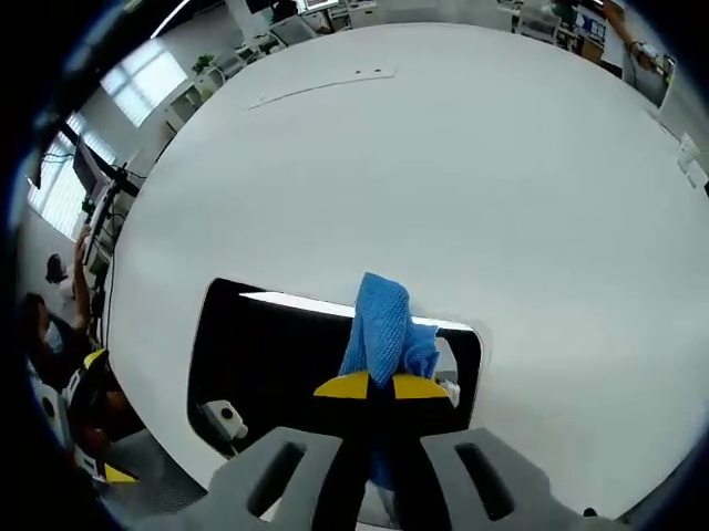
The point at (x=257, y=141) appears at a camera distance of 25 cm.
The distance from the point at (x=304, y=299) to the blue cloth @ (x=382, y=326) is 7 cm.
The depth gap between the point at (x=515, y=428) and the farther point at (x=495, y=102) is 10 cm.
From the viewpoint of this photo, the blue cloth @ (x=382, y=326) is 10 cm away.
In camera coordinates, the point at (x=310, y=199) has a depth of 19 cm.
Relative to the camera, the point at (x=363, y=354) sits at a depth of 11 cm.
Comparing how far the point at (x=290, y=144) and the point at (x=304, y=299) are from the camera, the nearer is the point at (x=304, y=299).
